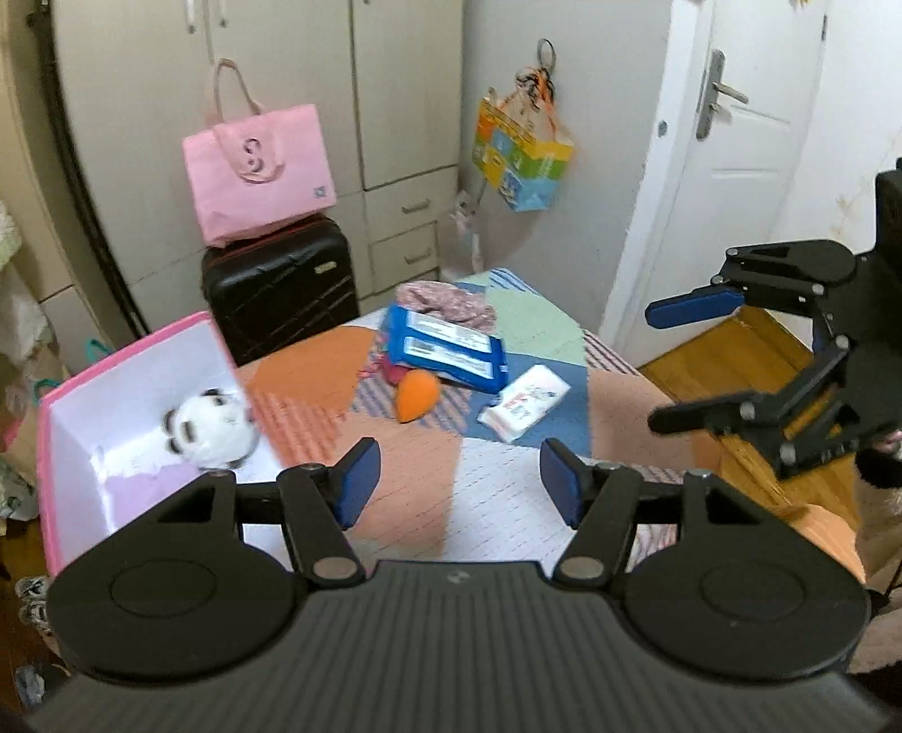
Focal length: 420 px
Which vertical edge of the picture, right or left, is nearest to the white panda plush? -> left
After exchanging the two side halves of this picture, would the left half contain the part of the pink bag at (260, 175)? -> no
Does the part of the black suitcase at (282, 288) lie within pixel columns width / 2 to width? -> no
